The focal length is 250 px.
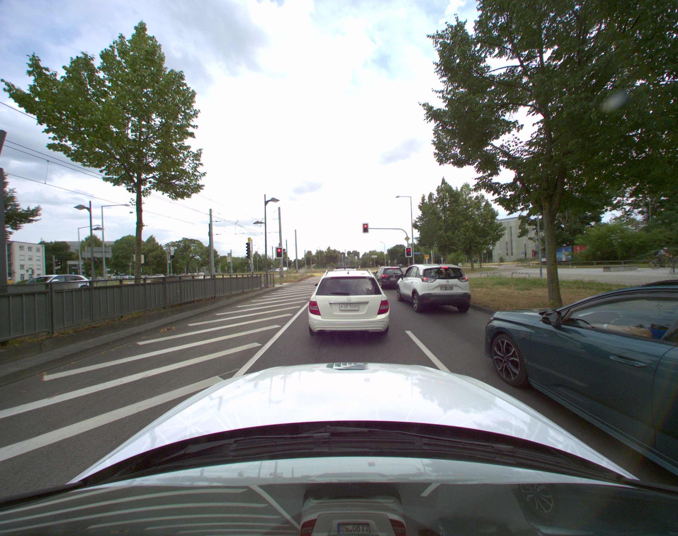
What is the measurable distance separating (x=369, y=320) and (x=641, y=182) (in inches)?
287

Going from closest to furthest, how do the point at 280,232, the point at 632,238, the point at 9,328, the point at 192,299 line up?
the point at 9,328
the point at 192,299
the point at 280,232
the point at 632,238

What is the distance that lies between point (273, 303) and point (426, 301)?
6.18 meters

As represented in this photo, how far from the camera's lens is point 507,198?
9.17 m

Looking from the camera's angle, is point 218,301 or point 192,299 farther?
point 218,301

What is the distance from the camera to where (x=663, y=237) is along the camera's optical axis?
34.3 metres

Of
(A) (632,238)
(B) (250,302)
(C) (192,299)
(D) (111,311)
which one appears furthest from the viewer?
(A) (632,238)

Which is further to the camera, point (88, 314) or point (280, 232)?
point (280, 232)

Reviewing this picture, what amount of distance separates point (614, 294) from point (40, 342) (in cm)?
780

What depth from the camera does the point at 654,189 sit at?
612cm

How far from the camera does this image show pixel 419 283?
811 cm

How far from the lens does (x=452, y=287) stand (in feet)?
25.8

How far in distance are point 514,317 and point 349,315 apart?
2672 mm

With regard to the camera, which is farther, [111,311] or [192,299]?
[192,299]

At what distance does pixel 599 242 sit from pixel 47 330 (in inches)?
2220

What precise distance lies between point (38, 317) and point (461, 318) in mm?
9141

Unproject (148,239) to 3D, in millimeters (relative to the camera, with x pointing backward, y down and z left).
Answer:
(-70422, -7393, 54081)

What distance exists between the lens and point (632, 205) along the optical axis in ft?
167

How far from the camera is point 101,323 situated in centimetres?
566

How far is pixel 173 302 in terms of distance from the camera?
782 cm

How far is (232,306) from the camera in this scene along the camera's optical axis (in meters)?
10.1

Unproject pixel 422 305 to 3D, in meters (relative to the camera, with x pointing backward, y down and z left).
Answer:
(-8.09, 1.24, -2.50)

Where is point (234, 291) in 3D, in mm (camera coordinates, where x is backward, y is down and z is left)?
(-12053, 1194, 5189)
